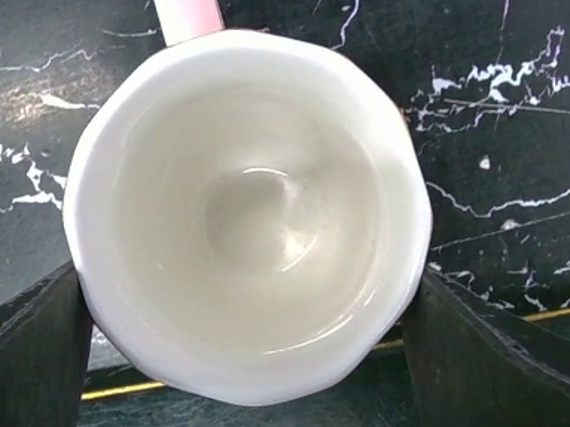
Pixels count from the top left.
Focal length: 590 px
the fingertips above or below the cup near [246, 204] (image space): below
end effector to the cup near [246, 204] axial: 2.0 centimeters
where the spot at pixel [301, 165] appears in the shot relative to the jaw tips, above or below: above
